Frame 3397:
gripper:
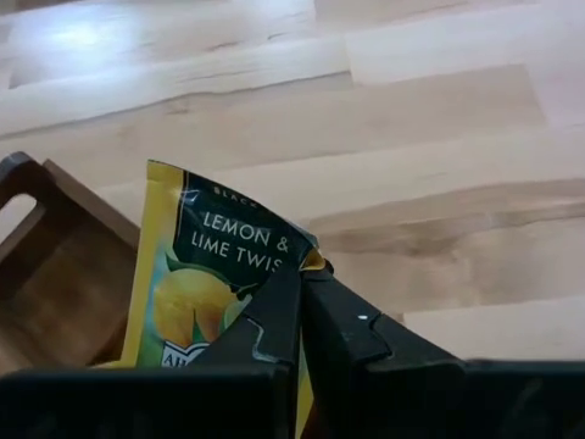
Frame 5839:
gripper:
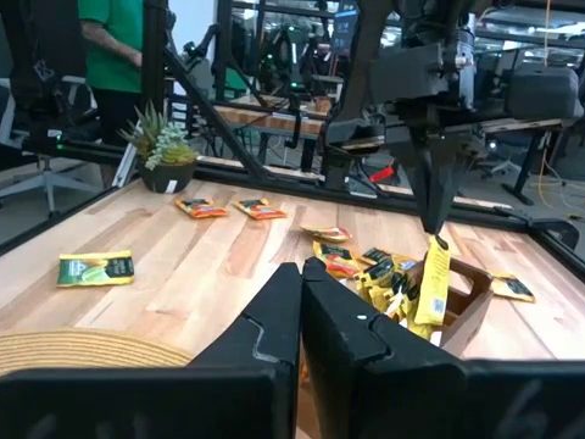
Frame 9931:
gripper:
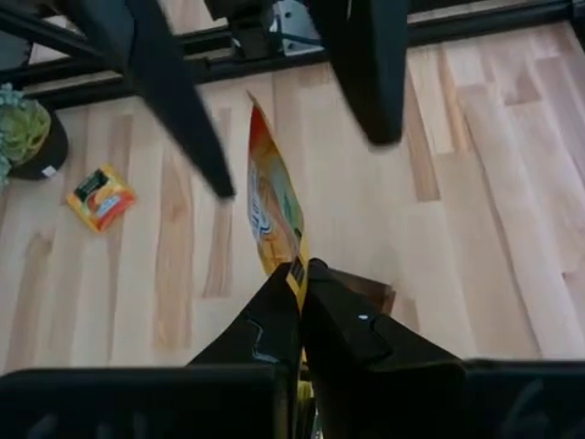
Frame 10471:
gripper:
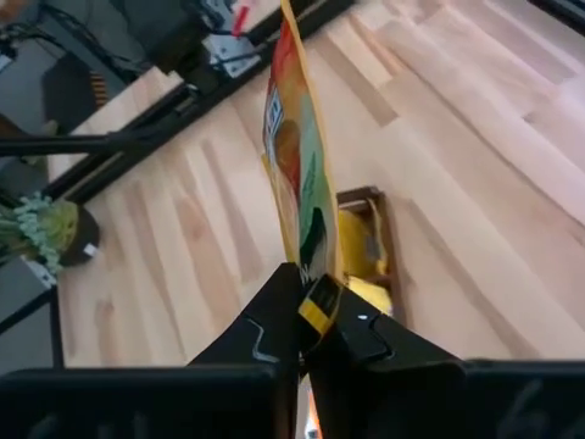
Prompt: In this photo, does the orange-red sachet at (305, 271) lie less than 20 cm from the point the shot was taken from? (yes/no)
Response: Yes

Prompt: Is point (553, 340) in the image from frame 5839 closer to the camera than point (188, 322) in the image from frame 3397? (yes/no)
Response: No

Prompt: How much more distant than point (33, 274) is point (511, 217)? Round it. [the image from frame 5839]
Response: 40 cm

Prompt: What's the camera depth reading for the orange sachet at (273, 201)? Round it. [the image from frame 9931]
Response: 12 cm

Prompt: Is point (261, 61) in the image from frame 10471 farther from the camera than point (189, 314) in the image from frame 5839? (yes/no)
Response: Yes

